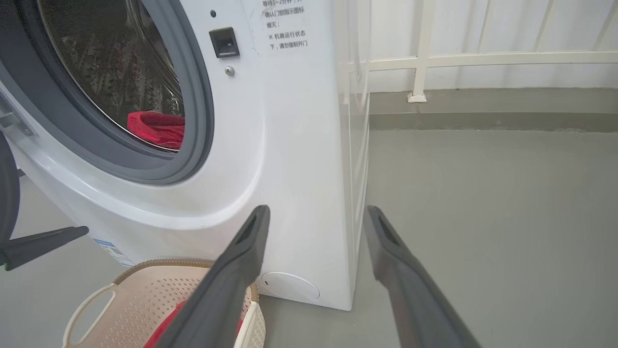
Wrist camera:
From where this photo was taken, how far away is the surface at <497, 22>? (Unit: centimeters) 69.9 cm, roughly.
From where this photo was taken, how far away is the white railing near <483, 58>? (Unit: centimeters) 74.3 cm, roughly.
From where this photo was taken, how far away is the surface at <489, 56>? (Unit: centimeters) 73.7 cm, roughly.
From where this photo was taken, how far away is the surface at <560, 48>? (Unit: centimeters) 69.6 cm, roughly.
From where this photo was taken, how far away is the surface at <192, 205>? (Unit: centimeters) 34.6 cm, roughly.
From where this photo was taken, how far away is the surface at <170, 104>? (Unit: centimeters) 55.6 cm, roughly.
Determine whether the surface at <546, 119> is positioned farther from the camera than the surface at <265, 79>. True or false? true
